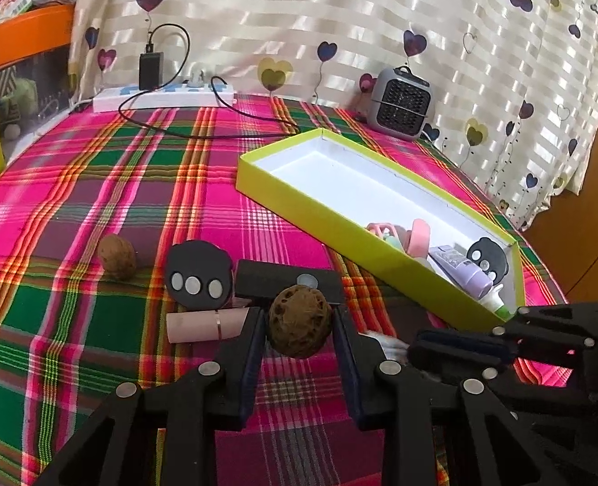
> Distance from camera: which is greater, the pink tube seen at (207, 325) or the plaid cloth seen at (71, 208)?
plaid cloth
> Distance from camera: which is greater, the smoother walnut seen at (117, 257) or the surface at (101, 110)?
surface at (101, 110)
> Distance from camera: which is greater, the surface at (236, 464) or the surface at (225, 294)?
surface at (225, 294)
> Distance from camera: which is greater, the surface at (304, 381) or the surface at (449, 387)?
surface at (304, 381)
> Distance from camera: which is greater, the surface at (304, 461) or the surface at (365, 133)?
surface at (365, 133)
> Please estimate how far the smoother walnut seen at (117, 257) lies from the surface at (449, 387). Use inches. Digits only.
6.9
